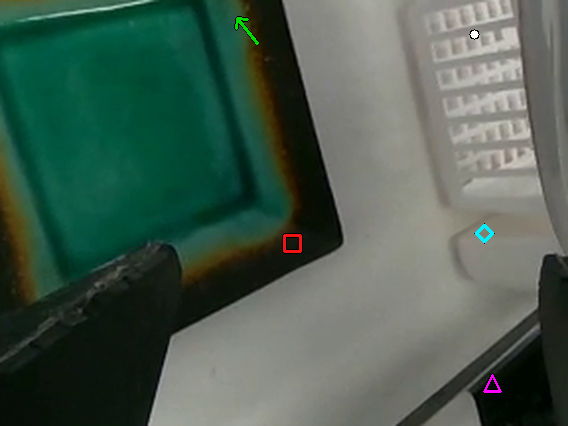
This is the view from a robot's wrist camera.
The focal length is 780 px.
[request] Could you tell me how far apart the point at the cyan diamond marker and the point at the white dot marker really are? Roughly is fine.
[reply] Just about 6 inches.
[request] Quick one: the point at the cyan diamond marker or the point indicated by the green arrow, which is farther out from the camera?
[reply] It's the point at the cyan diamond marker.
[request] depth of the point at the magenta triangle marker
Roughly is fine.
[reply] Approximately 24 inches.
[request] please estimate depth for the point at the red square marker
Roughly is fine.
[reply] Looks like 18 inches.
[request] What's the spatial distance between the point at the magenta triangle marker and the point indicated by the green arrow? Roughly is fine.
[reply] Around 14 inches.
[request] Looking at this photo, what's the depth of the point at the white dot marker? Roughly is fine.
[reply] Close to 20 inches.
